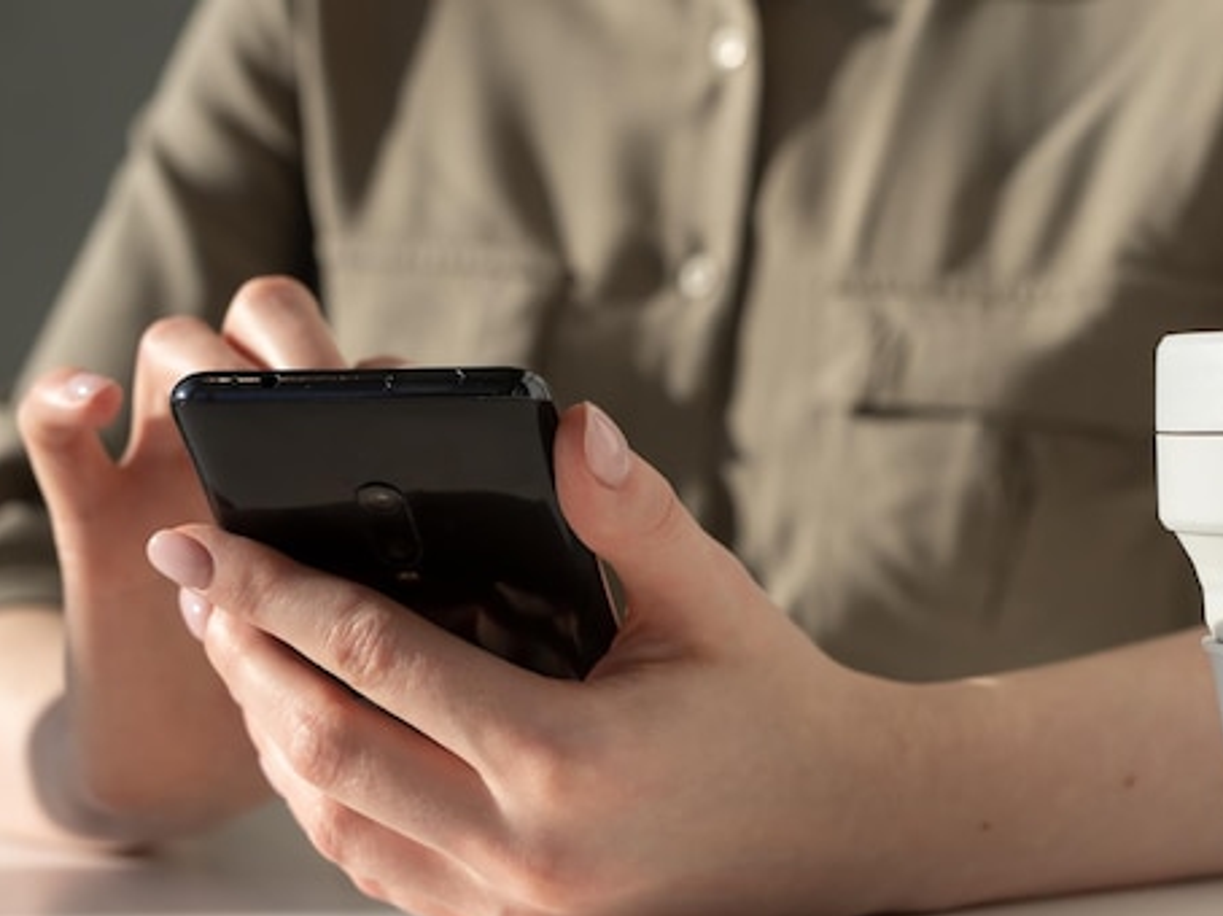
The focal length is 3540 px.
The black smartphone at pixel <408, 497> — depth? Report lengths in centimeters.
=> 70.1
